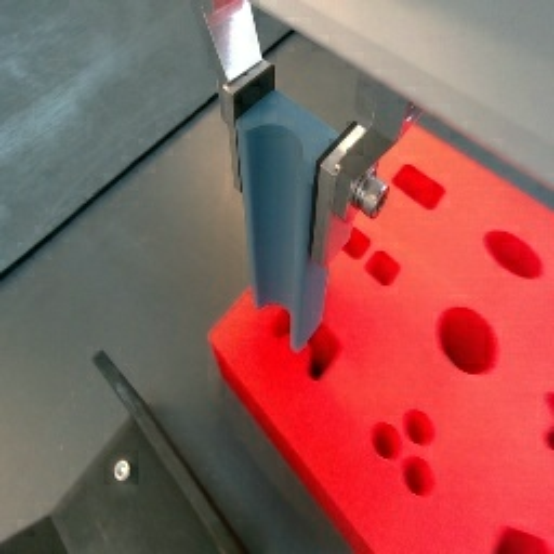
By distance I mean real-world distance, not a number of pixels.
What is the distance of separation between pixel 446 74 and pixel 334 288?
0.166 m

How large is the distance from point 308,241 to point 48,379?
0.781ft

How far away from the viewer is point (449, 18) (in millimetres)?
61

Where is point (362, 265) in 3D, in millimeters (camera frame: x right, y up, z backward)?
(63, 6, -234)

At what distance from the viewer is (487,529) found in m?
0.165

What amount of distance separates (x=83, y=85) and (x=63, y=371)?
21.0 cm

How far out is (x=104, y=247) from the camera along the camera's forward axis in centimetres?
31.2

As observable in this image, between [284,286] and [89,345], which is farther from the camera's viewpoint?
[89,345]

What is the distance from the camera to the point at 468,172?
267 mm

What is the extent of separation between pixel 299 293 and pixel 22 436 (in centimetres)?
22.9

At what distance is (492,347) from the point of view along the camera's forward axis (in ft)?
0.687

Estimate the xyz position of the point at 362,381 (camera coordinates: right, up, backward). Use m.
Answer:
(0.054, -0.047, -0.199)

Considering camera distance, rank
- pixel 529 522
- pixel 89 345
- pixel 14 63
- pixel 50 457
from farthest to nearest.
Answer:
pixel 14 63 > pixel 89 345 > pixel 50 457 > pixel 529 522

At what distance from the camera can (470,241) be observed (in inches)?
9.39

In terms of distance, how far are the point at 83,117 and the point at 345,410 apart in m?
0.319

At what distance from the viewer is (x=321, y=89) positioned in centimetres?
39.9

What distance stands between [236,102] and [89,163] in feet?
0.884

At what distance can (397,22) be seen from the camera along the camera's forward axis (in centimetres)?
6.9

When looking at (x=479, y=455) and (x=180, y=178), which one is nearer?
(x=479, y=455)

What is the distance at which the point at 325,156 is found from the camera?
0.355ft

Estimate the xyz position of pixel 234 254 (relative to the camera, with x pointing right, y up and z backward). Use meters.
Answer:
(-0.032, 0.015, -0.302)

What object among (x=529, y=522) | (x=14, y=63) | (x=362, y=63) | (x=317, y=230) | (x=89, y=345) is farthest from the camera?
(x=14, y=63)

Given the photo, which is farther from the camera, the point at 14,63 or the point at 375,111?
the point at 14,63
